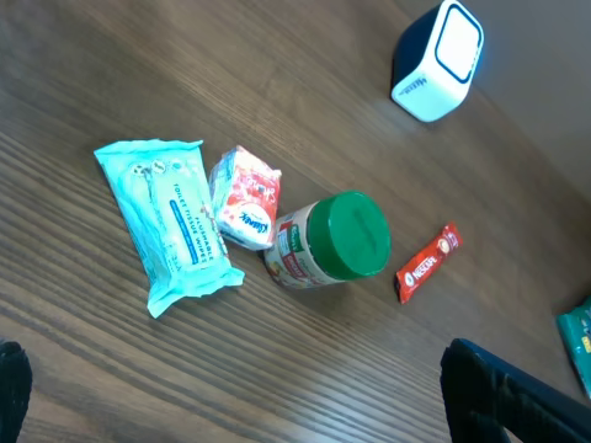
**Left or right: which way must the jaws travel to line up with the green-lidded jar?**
right

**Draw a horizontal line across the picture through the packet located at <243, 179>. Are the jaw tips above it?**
no

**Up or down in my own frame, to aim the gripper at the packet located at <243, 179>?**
down

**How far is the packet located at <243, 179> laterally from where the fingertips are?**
0.2 inches to the right

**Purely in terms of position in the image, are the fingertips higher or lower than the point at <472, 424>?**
higher

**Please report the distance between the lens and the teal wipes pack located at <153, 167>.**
about 11.2 inches

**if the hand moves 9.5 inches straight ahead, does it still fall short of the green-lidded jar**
no

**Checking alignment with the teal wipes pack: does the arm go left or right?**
left

